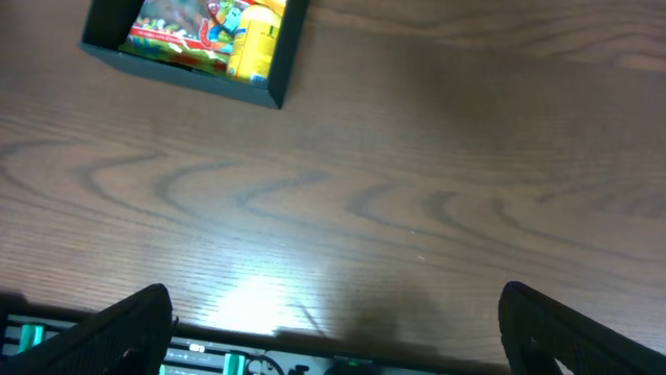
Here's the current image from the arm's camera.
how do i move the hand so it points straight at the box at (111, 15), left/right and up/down Move 24.8 cm to the left and 9.0 cm up.
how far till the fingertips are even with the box 34.9 cm.
